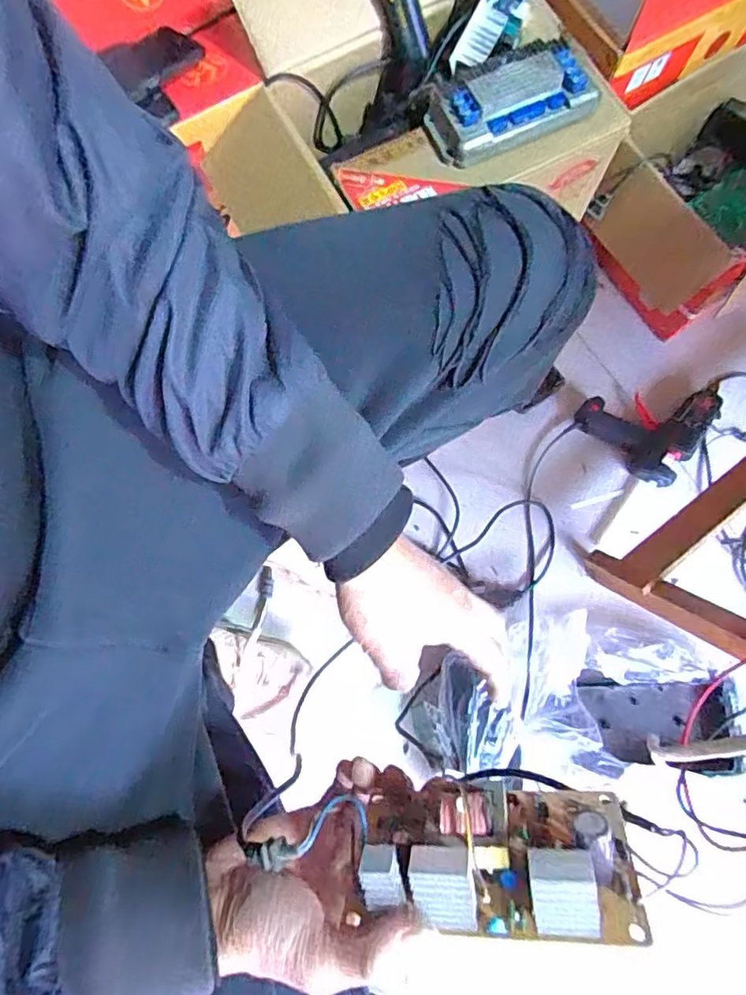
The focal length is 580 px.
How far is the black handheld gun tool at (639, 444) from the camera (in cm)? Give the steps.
Edge pixels: (573, 418), (721, 408)
Actual span parallel to the image plane ≈ 21.3 cm
Span in pixels = √((721 − 573)² + (418 − 408)²) = 148 px
Distance = focal length × actual span / span in pixels = 580 × 21.3 / 148 = 83.5 cm
